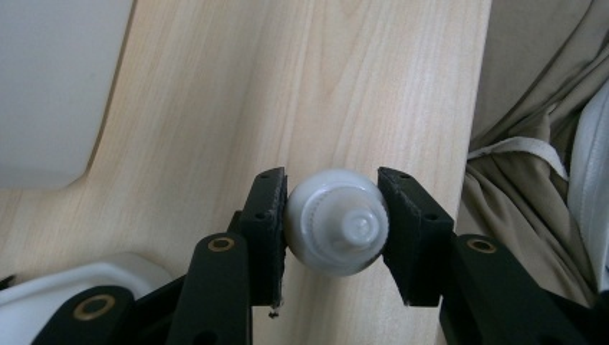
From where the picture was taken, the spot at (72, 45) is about 109 mm away.
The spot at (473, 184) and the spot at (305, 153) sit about 192 mm from each other.
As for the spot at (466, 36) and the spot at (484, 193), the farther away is the spot at (484, 193).
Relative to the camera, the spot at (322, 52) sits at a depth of 147 mm.
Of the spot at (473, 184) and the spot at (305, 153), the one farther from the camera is the spot at (473, 184).
